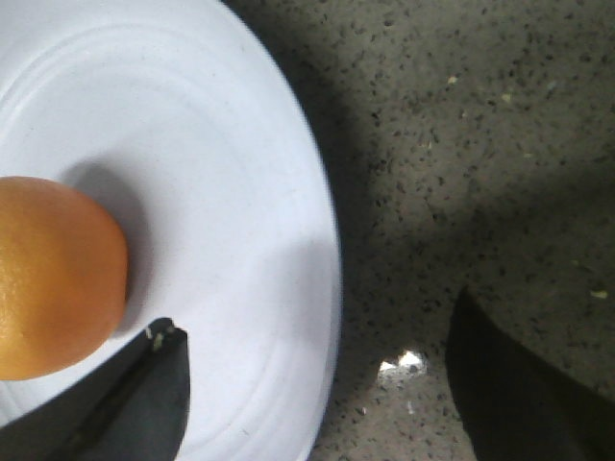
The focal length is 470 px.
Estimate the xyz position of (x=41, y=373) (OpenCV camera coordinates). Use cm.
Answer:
(-9.0, 5.3, 16.3)

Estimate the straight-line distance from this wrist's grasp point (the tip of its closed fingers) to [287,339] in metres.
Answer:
0.044

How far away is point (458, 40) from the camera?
146mm

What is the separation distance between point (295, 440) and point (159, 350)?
62mm

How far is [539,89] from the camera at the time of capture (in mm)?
136

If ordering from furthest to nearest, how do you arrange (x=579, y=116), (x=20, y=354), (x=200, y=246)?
1. (x=200, y=246)
2. (x=20, y=354)
3. (x=579, y=116)

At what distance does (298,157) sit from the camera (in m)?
0.142

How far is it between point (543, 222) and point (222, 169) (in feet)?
0.355

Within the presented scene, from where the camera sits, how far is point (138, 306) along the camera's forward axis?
0.653 ft

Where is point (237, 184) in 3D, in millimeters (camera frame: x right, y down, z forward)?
(-24, -13, 173)

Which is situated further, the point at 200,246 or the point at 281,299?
the point at 200,246

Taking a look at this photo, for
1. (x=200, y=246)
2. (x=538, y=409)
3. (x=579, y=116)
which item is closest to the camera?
(x=538, y=409)

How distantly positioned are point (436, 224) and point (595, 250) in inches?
1.67

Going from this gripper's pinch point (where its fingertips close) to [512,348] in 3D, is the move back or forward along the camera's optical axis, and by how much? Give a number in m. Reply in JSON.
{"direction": "back", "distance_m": 0.025}

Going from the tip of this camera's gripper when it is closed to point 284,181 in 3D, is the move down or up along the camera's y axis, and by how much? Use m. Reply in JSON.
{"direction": "up", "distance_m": 0.045}

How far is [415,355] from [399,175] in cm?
5.8

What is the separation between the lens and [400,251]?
15.2cm

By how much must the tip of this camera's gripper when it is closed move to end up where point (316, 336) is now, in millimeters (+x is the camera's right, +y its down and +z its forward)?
(1, 3, 25)

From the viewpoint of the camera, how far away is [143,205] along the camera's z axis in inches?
7.81

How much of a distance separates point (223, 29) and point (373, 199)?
0.235 ft

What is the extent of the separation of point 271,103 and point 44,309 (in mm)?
96

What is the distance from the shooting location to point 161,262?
19.4 cm

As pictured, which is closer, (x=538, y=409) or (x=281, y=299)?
(x=538, y=409)

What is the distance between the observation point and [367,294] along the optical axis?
6.18 inches

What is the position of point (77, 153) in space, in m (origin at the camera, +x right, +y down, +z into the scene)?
(-0.101, -0.029, 0.212)

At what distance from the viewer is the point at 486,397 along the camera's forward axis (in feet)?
0.304

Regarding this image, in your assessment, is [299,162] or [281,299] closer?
[299,162]
